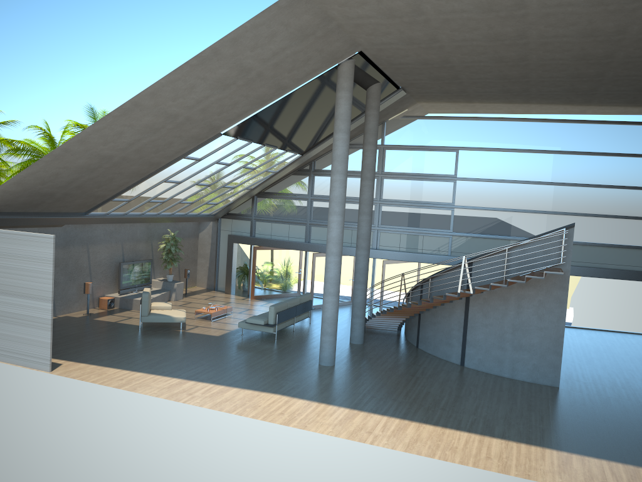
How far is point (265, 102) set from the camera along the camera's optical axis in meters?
12.8

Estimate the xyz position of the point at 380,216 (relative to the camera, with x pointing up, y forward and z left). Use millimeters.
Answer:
(811, 18672, -2011)

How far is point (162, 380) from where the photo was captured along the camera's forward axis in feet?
36.5

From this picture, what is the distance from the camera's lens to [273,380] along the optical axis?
454 inches

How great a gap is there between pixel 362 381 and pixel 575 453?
14.2 ft

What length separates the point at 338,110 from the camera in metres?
12.4

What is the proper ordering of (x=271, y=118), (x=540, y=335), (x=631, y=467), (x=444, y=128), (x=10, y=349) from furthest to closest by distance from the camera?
(x=444, y=128), (x=271, y=118), (x=540, y=335), (x=10, y=349), (x=631, y=467)

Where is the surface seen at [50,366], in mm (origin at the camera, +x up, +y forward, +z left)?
(-2513, 11168, 5434)

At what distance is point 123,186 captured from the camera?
46.9ft

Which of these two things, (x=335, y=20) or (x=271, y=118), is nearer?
(x=335, y=20)

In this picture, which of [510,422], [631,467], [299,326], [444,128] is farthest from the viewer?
[444,128]

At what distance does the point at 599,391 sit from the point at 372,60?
899cm

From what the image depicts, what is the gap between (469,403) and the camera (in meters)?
10.9

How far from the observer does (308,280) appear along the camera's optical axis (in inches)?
1042

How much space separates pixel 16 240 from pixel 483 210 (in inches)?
514

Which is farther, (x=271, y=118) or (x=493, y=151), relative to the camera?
(x=493, y=151)

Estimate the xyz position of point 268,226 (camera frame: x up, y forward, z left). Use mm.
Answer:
(522, 20588, 1962)

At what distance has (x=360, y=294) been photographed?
14863 mm

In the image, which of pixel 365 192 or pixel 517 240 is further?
pixel 517 240

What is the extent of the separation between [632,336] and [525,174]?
21.3 ft

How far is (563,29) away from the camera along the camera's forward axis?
32.9 feet

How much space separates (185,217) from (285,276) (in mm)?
4475

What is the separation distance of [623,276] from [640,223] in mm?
1711
